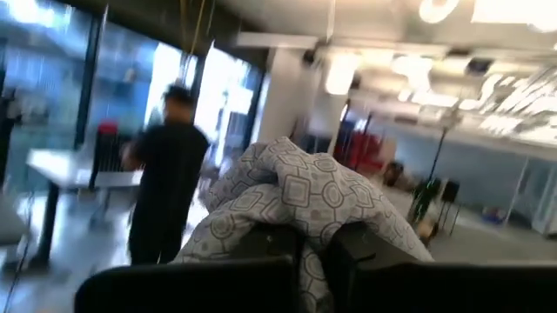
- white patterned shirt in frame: yep
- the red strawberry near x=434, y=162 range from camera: red strawberry not found
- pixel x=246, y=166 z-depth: 8.9 cm
